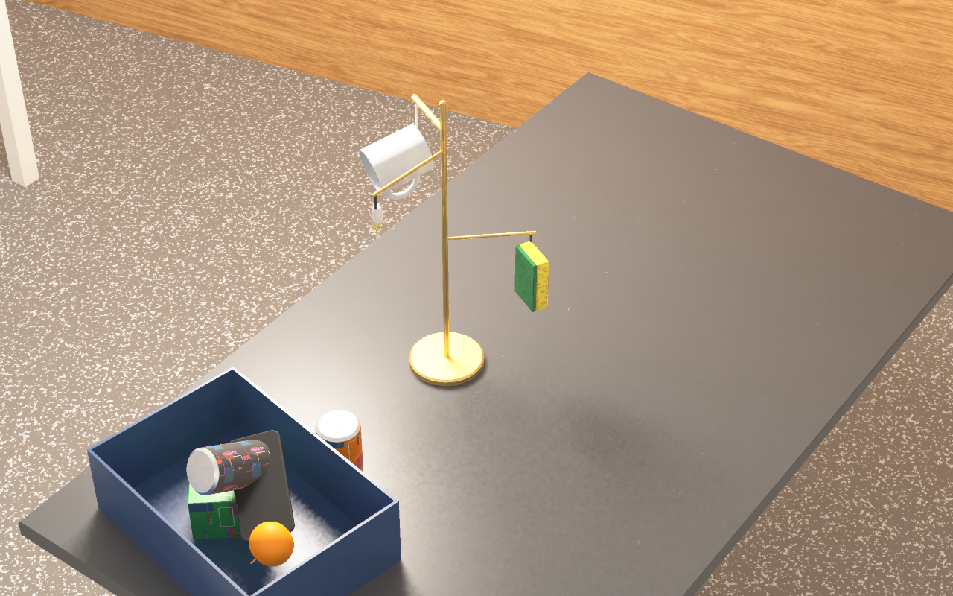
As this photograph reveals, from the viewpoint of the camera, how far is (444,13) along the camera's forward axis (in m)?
4.736

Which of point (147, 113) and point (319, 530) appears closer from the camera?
point (319, 530)

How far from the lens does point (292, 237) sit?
14.727 feet

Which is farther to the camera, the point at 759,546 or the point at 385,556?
the point at 759,546

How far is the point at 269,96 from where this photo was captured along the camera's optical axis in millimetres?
4986

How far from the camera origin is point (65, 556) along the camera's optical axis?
2538 millimetres

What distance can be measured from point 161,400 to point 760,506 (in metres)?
1.818

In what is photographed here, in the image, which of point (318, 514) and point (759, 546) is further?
point (759, 546)

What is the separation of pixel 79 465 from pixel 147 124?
52.06 inches

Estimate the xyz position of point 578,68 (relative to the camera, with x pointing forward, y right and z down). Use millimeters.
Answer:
(4655, 270, -604)

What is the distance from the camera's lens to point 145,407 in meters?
4.007

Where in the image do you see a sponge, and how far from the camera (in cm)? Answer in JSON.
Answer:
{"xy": [531, 276], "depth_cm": 265.0}

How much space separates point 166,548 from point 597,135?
1.281m

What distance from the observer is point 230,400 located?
268.3 cm

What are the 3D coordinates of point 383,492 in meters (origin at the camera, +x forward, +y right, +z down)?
(2.458, -0.130, 0.271)

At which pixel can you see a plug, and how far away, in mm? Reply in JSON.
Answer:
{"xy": [377, 217], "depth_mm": 2468}

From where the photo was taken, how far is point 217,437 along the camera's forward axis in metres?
2.703

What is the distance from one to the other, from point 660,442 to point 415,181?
0.549m

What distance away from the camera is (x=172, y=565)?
2469mm
